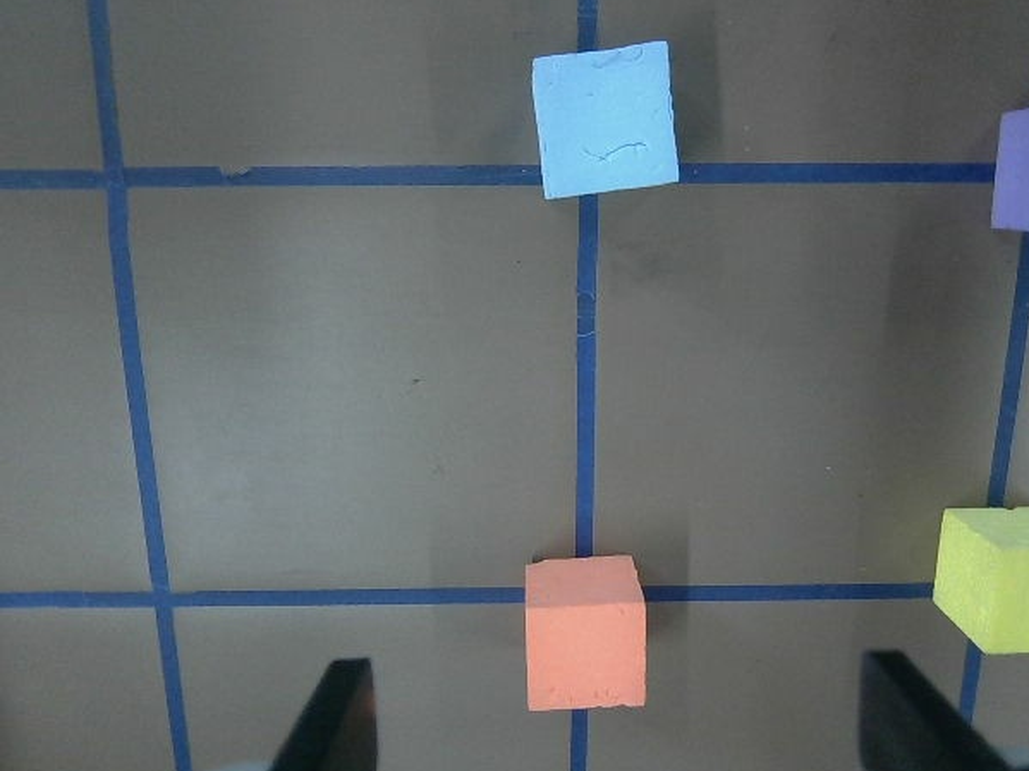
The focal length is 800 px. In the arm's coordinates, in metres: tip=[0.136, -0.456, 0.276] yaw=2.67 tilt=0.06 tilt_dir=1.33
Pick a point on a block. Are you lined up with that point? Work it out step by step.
Block: pixel (586, 603)
Spot straight below the gripper: (568, 403)
Error right in the image ≈ 0.006 m
Error up in the image ≈ -0.093 m
Image right, in the arm's axes = (cos(yaw), sin(yaw)) = (cos(2.67), sin(2.67)) = (-0.891, 0.454)
Image up, in the arm's axes = (-sin(yaw), cos(yaw)) = (-0.454, -0.891)
Move = error right · image right + error up · image up = 0.006 · (-0.891, 0.454) + (-0.093) · (-0.454, -0.891) = (0.037, 0.086) m
Target = tip + move = (0.136, -0.456) + (0.037, 0.086) = (0.173, -0.370) m
Length of the move = √(0.037² + 0.086²) = 0.094 m
Lined up (within 0.02 m)? 0.094 ≥ 0.02, so no
